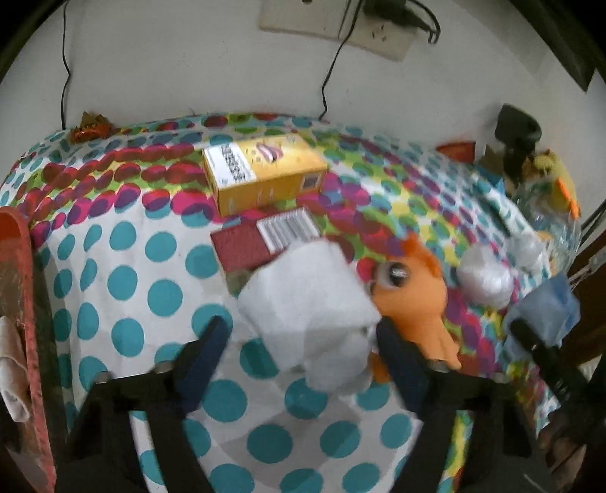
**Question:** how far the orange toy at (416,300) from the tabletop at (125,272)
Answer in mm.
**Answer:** 178 mm.

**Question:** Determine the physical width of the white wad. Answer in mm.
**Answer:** 55 mm.

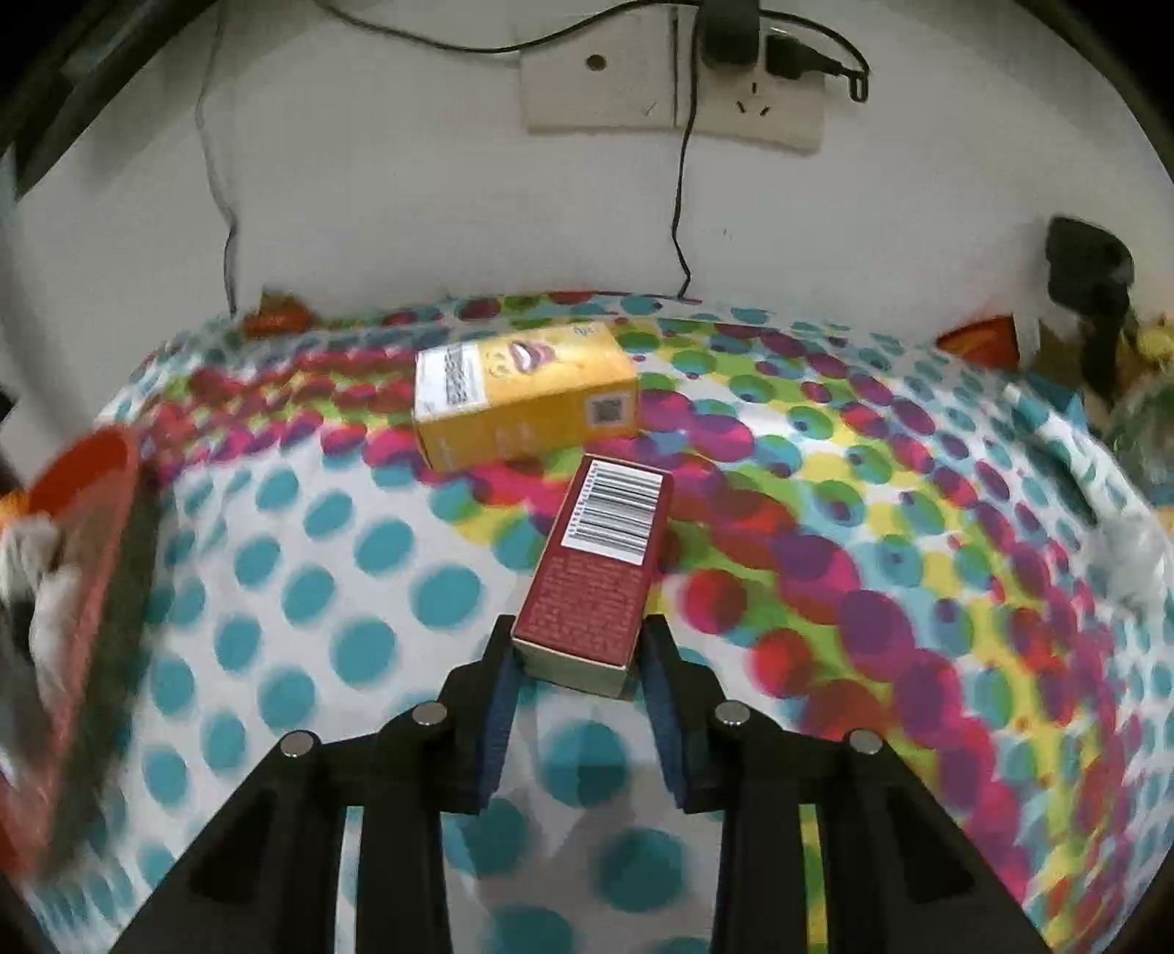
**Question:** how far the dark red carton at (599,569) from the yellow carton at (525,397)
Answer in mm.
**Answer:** 78 mm.

